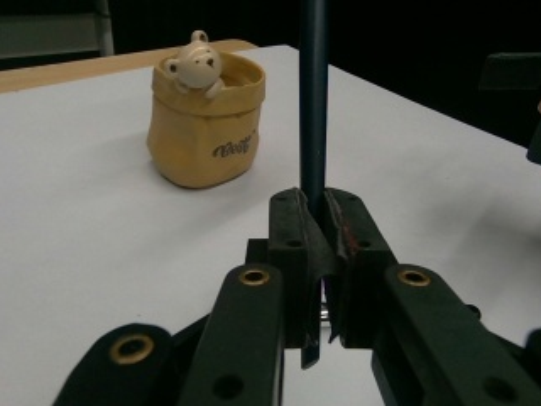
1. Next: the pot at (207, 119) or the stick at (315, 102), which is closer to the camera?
stick
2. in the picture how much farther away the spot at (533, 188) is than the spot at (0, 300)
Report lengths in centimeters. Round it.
17
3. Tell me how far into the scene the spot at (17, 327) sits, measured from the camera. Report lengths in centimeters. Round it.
17
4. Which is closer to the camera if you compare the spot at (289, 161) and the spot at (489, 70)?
spot at (489, 70)
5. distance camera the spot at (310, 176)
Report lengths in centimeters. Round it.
9
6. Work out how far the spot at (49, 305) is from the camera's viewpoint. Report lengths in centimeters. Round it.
19
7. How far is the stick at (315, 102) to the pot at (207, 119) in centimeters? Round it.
17
